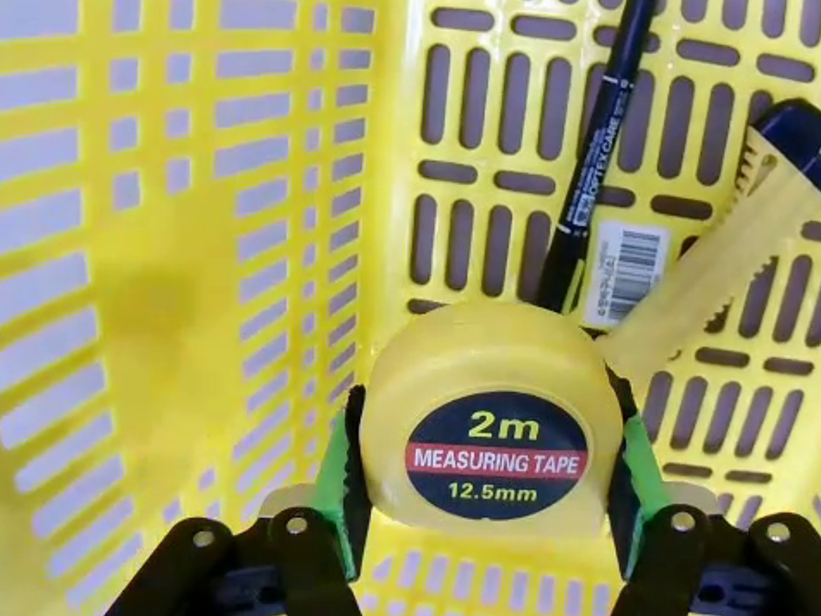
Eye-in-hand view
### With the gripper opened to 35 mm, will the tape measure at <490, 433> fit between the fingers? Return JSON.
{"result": false}

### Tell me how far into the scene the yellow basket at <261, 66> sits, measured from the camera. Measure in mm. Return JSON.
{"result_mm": 144}

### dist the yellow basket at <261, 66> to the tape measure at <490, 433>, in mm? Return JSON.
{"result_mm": 102}

